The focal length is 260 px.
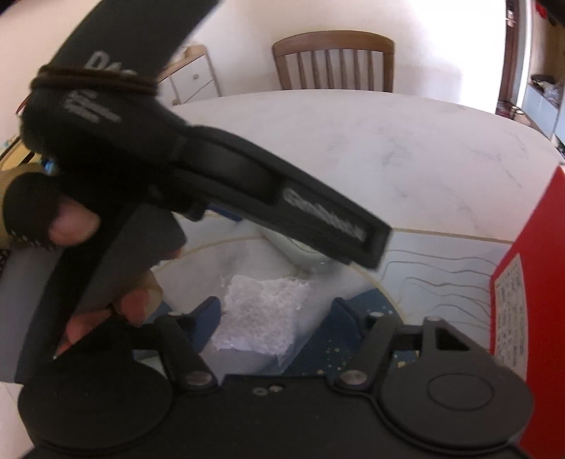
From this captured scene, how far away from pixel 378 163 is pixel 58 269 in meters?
0.27

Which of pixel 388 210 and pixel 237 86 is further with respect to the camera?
pixel 237 86

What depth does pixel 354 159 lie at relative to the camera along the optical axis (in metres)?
0.26

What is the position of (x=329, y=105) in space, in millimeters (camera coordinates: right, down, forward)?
(76, -200, 344)

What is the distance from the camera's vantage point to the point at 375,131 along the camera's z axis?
0.931 ft

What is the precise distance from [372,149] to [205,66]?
3.328 feet

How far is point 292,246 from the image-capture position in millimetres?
193

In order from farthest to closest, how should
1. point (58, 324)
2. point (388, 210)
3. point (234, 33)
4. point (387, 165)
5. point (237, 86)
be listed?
point (237, 86) > point (234, 33) > point (387, 165) > point (388, 210) > point (58, 324)

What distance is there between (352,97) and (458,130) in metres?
0.17

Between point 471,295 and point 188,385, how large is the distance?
186mm

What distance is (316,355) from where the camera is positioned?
0.490 feet

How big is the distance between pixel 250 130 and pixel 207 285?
23.0cm

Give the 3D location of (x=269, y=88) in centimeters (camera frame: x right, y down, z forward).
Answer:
(-3.3, -67.5, 102.1)

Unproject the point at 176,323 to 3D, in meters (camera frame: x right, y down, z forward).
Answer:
(-0.036, 0.029, 0.086)

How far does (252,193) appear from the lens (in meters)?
0.08

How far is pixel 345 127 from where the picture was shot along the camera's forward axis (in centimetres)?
29.9

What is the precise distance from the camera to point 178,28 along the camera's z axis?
0.06 m

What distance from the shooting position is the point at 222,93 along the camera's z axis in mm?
1075

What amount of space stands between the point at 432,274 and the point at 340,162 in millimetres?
148

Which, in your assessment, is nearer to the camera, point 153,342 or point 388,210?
point 153,342

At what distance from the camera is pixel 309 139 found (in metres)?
0.29

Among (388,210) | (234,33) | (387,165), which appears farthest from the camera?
(234,33)

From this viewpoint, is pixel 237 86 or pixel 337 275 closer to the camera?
pixel 337 275
